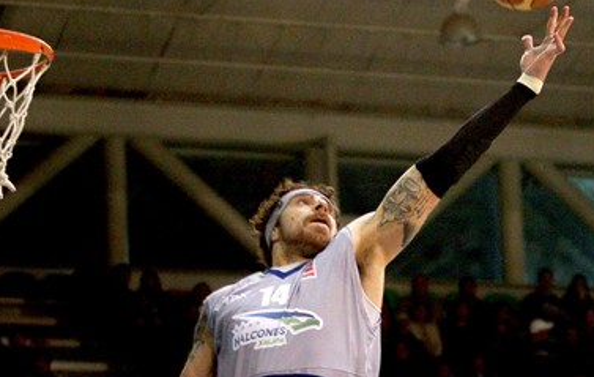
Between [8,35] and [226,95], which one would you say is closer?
[8,35]

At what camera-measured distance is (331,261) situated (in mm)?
5831

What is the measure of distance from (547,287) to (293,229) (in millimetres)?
15486

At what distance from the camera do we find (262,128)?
2258 centimetres

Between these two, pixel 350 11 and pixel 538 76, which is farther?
pixel 350 11

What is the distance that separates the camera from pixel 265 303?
5788mm

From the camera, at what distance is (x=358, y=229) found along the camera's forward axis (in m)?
5.94

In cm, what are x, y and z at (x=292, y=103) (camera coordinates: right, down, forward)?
(-6, -107, 2283)

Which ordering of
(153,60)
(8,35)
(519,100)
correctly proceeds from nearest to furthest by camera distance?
(519,100)
(8,35)
(153,60)

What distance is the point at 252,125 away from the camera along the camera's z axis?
22518 mm

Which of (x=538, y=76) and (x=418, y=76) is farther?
(x=418, y=76)

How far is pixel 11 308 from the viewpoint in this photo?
20777 mm

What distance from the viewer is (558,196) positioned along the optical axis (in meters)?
23.8

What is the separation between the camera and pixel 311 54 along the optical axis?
2198 centimetres

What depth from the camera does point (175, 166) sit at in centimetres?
2218

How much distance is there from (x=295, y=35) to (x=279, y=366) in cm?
1613

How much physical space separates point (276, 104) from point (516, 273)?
3779 mm

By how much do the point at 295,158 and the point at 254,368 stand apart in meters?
17.5

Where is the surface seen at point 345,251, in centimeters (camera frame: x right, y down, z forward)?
(16, 20, 585)

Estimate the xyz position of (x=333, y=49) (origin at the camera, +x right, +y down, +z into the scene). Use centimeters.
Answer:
(44, -167, 2190)

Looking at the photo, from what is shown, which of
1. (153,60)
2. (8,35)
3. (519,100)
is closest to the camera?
(519,100)

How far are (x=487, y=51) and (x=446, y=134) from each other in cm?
139

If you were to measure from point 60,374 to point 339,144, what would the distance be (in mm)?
5141
